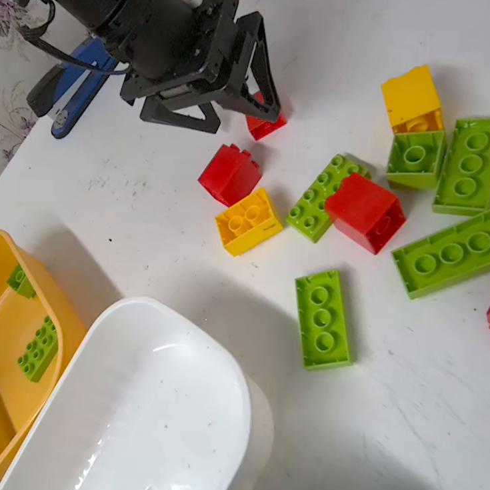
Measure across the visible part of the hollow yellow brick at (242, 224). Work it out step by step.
Actual span ≈ 4.9 cm
Edges: (220, 238), (272, 208)
Span in pixels = sqrt((272 - 220)^2 + (238 - 208)^2) = 60 px
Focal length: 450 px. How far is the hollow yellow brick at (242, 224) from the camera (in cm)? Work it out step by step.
Distance = focal length * actual span / span in pixels = 450 * 4.9 / 60 = 36.8 cm
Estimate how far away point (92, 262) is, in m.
0.491
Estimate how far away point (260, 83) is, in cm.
36.8
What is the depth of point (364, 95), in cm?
37.3
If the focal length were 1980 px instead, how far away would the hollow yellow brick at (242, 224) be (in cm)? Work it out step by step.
Distance = focal length * actual span / span in pixels = 1980 * 4.9 / 60 = 161.7 cm
